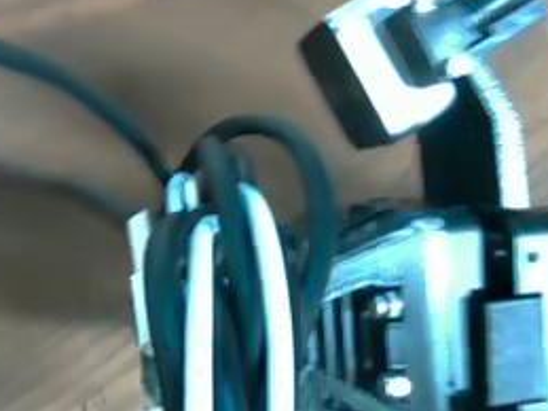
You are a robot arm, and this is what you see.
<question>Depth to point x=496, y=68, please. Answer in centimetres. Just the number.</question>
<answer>59.2</answer>
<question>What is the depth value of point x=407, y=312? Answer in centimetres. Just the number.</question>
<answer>16.3</answer>
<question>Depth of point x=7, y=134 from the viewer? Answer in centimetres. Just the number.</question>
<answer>33.6</answer>
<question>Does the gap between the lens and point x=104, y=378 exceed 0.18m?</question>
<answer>Yes</answer>
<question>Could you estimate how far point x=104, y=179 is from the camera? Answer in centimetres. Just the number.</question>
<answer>35.3</answer>
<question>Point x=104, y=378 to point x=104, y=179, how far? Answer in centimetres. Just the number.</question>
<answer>10.5</answer>
